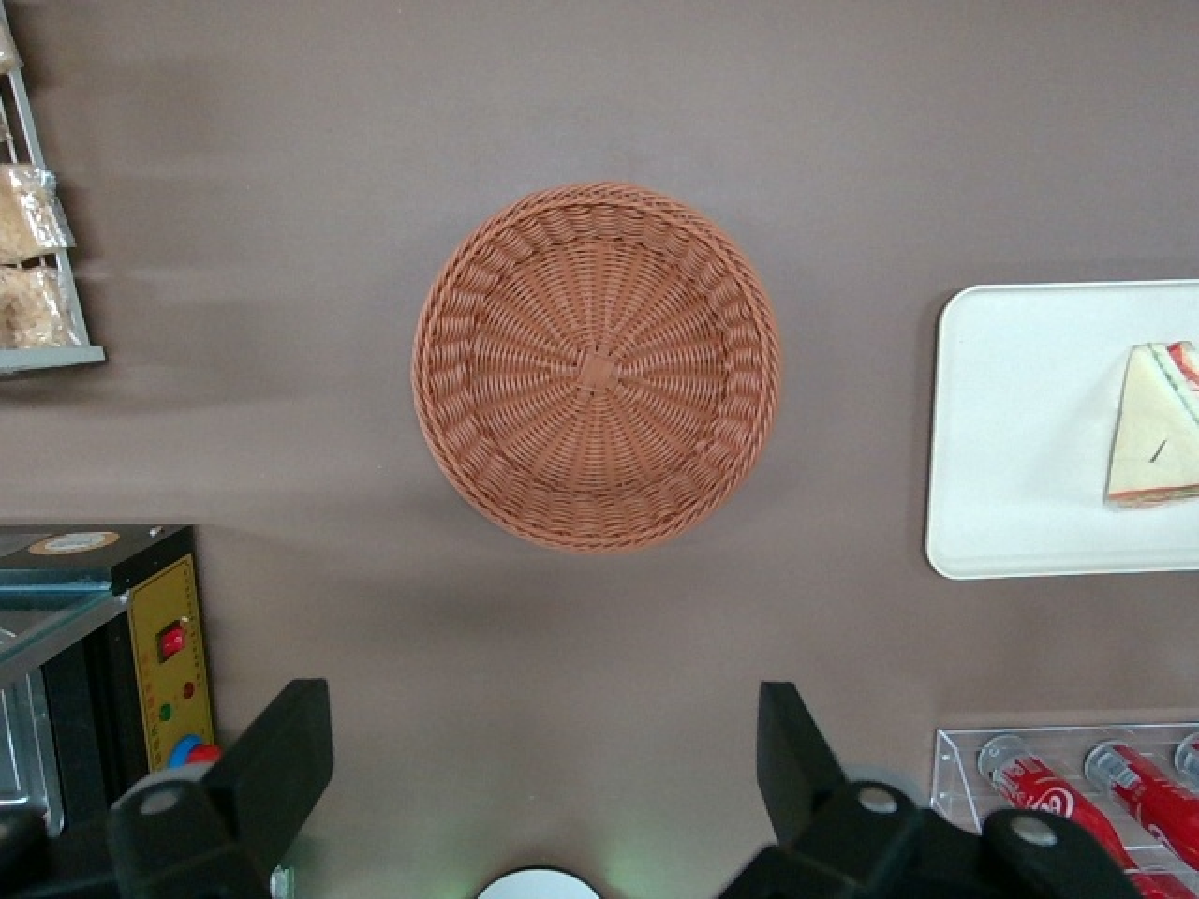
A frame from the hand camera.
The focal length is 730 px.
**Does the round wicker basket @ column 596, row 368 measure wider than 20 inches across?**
No.

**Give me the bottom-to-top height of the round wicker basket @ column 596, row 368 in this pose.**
Approximately 2.3 inches.

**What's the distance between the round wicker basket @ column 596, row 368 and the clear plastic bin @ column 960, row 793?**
Approximately 21.8 inches.

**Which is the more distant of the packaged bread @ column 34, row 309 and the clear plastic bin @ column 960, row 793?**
The clear plastic bin.

